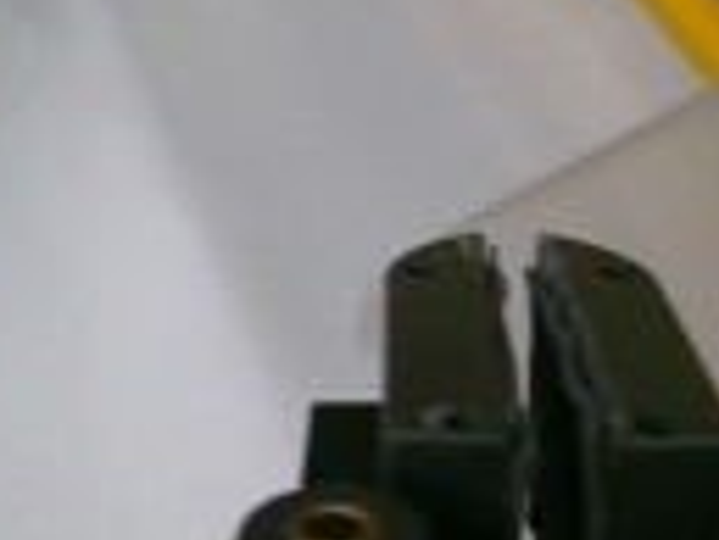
Prompt: What's the distance from my viewpoint to the surface at (348,386) in m? A rough figure will do.
Response: 0.27 m.

Prompt: What's the distance from my viewpoint to the surface at (75,342) in m? A rough figure will do.
Response: 0.30 m.

Prompt: What's the distance from my viewpoint to the surface at (69,30) in m? A rough figure will do.
Response: 0.35 m.

Prompt: What's the distance from my viewpoint to the surface at (192,242) in m? A rough figure will do.
Response: 0.30 m.

